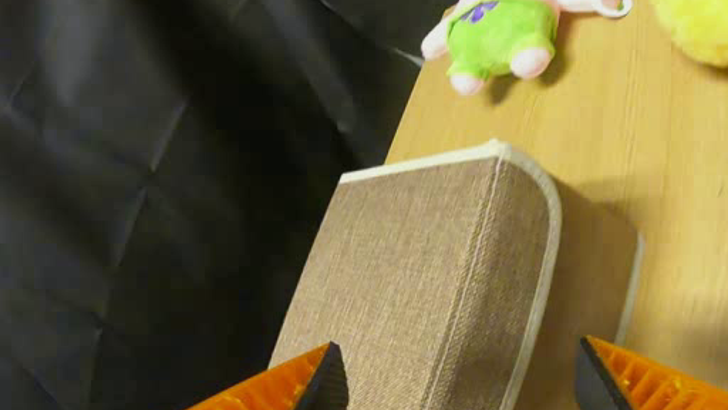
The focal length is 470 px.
1. Give me the range from the camera to the spot at pixel column 515, row 251. Roughly is fine.
Around 24 cm.
2. Give me the range from the camera to the fabric storage box at column 444, row 340. Roughly is fine.
Around 22 cm.
3. Give me the range from the camera to the spot at pixel column 260, row 37. Roughly is fine.
Around 111 cm.
4. Give me the range from the camera to the spot at pixel column 269, row 207. Roughly is fine.
Around 111 cm.
5. Give me the range from the camera to the spot at pixel column 273, row 204. Roughly is fine.
Around 112 cm.
6. Give me the range from the camera to the spot at pixel column 650, row 60. Roughly is fine.
Around 37 cm.
7. Can you tell how far the spot at pixel column 142, row 67 is from the camera? Roughly is fine.
Around 97 cm.
8. Give me the direct distance from the spot at pixel column 515, row 251 to the fabric storage box at column 444, row 340. Roughly is fine.
Around 7 cm.
